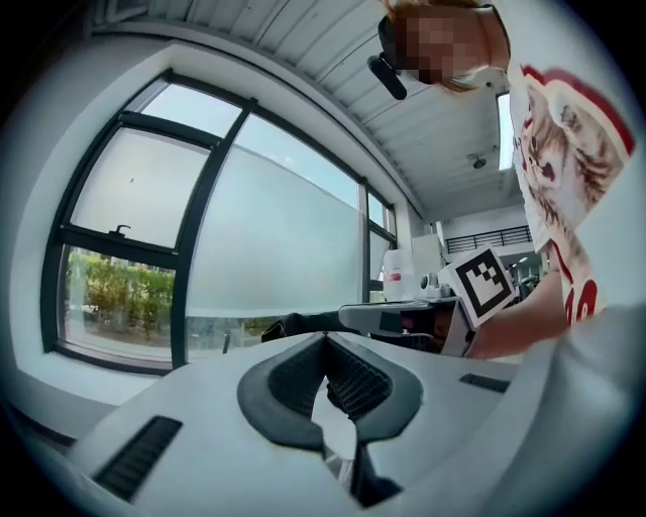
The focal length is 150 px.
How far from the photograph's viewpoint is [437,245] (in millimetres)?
1967

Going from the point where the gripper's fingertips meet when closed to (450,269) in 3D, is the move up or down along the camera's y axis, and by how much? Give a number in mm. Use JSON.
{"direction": "up", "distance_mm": 41}

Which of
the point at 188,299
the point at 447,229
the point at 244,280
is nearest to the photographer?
the point at 188,299

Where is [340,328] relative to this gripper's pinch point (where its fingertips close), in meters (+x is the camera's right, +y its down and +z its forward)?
(0.083, 0.322, 0.629)

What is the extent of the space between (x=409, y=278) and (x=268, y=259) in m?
1.129

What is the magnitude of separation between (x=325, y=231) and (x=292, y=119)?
1.258 metres

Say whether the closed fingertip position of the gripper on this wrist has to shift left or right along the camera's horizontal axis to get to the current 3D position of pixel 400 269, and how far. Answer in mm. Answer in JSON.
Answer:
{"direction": "right", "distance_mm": 624}

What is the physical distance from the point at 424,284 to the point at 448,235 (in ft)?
27.270

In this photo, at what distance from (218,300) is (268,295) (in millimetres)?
351

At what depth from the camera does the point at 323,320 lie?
0.733 metres

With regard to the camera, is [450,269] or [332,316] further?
[332,316]

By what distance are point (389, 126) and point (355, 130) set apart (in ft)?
1.595

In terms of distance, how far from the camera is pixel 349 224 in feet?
5.972

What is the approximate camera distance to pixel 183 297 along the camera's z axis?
24.66 inches

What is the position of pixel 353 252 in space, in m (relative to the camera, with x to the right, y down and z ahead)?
(0.369, -0.035, 1.806)

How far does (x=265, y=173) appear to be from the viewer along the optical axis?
1.159 meters

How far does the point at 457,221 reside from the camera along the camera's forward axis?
5699mm

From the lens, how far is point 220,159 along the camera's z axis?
32.53 inches

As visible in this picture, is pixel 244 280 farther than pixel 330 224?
No

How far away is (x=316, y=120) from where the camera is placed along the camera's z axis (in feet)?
4.195

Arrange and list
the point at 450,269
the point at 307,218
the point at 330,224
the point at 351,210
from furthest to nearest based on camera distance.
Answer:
the point at 351,210
the point at 330,224
the point at 307,218
the point at 450,269

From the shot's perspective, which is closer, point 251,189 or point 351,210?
point 251,189

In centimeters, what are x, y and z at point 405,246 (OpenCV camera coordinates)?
(137.9, -15.0, 237.8)

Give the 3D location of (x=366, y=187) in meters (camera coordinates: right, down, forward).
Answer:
(0.635, -0.992, 2.055)

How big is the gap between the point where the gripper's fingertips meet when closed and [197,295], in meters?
1.020

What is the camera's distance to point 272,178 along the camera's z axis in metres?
1.194

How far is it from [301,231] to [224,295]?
0.795 m
